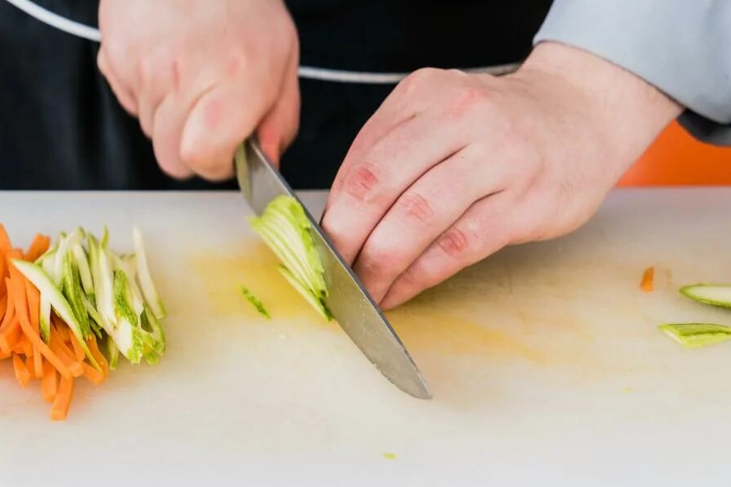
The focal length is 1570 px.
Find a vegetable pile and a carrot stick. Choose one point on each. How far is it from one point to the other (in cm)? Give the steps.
Vegetable pile: pixel (46, 315), depth ≈ 73.6 cm
Carrot stick: pixel (39, 343), depth ≈ 71.8 cm
Gap in the image plane ≈ 1.1 cm
Depth gap = 73.6 - 71.8 = 1.8 cm
Total distance = √(gap in the image plane² + depth gap²) = √(1.1² + 1.8²) = 2.1 cm
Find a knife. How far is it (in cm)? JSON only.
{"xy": [336, 279], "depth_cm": 75.0}
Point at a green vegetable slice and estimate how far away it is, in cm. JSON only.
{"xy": [294, 249], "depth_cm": 79.0}
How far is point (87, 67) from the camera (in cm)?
102.7
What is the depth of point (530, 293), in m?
0.816
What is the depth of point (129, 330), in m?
0.731
